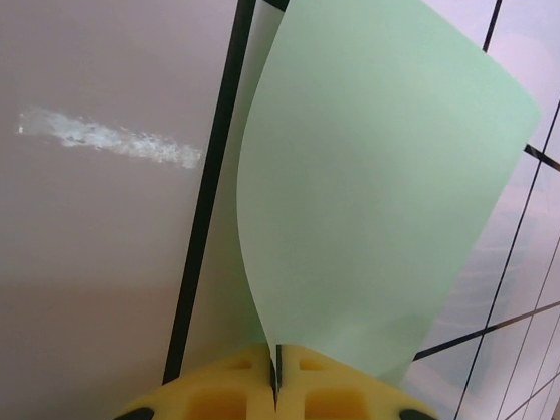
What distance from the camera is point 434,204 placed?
0.468 ft

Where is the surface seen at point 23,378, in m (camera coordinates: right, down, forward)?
(-0.043, 0.028, 0.064)

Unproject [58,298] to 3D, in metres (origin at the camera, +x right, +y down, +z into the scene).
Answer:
(-0.037, 0.015, 0.065)

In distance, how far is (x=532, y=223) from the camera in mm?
232

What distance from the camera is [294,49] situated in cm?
8.4

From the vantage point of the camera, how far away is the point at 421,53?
0.376 feet

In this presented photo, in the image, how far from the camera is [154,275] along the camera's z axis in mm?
76

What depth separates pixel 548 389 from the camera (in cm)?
43.7

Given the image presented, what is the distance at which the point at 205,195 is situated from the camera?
0.08 metres

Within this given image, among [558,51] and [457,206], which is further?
[558,51]

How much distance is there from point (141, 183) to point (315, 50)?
48mm

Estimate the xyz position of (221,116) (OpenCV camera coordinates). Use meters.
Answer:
(-0.011, -0.018, 0.077)

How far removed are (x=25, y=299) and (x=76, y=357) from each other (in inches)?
0.59

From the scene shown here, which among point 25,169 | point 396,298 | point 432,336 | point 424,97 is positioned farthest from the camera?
point 432,336

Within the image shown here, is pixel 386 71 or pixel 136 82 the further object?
pixel 386 71

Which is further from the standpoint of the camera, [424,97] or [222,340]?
[424,97]

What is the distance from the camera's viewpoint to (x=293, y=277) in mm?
102

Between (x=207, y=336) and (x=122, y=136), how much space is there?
4.8 centimetres

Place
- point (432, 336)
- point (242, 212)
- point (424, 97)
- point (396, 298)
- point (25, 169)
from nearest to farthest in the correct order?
point (25, 169), point (242, 212), point (424, 97), point (396, 298), point (432, 336)

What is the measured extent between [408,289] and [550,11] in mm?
132

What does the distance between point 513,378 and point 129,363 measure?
0.33m

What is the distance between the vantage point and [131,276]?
0.07 meters

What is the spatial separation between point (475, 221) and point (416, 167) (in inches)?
2.46
